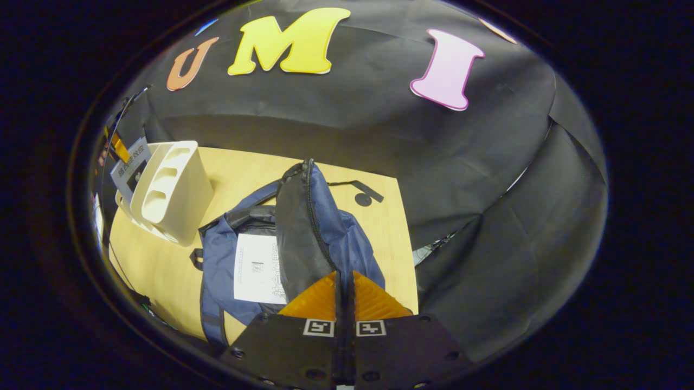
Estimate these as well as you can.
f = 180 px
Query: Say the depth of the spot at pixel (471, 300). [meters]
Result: 0.540 m.
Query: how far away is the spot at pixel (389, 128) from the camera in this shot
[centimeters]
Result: 44.9 cm.
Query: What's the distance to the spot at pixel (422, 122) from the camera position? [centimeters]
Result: 40.6 cm.
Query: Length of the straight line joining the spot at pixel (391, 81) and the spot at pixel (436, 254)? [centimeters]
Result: 102.5 cm.
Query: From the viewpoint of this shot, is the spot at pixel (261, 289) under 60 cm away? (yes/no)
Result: Yes.
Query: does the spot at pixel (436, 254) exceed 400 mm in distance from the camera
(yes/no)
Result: Yes.
